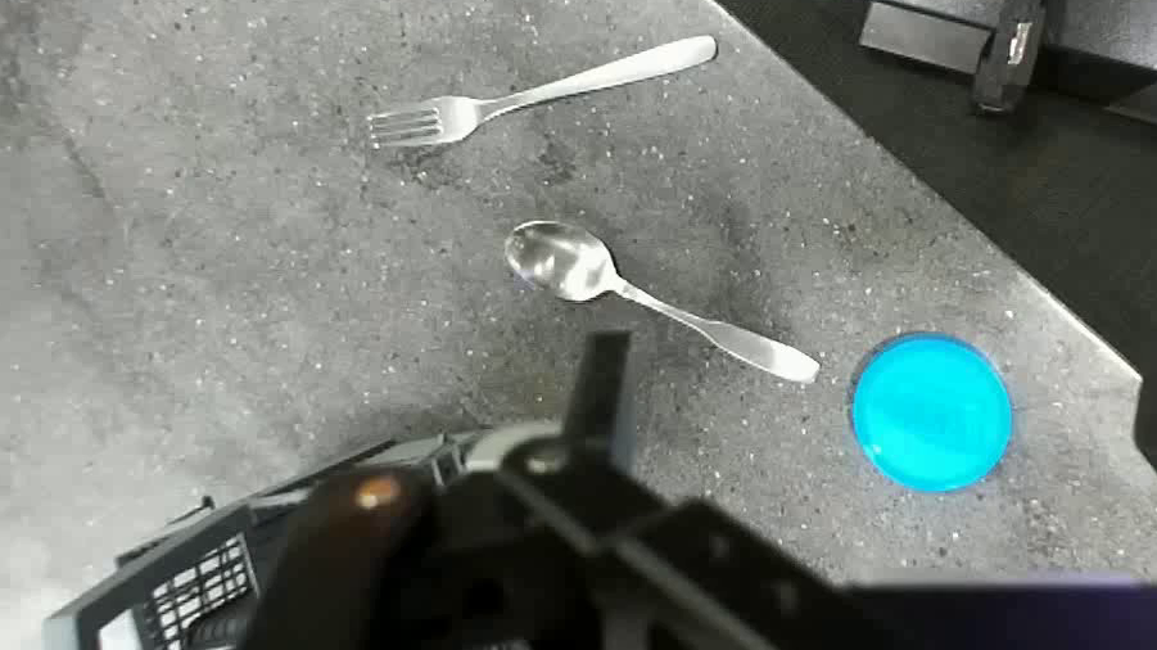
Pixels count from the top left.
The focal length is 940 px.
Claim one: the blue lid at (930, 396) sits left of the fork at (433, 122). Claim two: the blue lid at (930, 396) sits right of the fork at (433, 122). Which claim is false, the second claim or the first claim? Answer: the first claim
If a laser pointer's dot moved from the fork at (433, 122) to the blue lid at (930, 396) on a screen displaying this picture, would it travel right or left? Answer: right
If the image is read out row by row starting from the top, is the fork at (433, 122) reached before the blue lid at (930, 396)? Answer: yes
